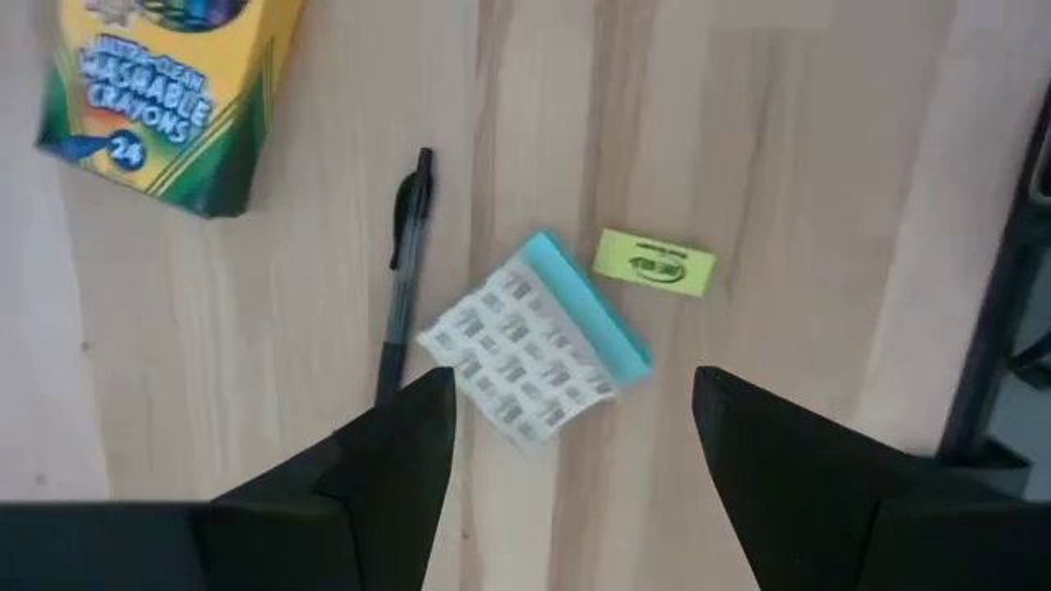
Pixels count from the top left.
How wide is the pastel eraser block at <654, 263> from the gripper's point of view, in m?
0.020 m
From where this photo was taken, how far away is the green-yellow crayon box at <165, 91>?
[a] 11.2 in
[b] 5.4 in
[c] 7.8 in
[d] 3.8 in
c
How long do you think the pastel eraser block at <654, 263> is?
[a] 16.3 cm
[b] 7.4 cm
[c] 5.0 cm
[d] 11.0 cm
c
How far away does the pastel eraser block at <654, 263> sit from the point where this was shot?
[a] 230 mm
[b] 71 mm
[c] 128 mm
a
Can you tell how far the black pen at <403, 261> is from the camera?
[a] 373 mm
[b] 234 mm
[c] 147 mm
b
